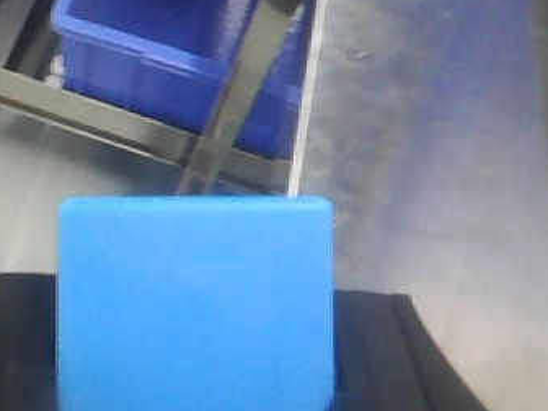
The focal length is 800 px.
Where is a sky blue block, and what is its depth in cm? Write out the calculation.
Pixel: (198, 300)
Edges: (58, 342), (331, 339)
Size in the image = √((331 - 58)² + (342 - 339)²) = 273 px
True size ≈ 3.4 cm
Depth = focal length × true size / size in the image = 800 × 3.4 / 273 = 10.0 cm
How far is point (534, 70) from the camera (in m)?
0.424
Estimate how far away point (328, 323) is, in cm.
10.1
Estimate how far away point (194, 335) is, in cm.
10.1
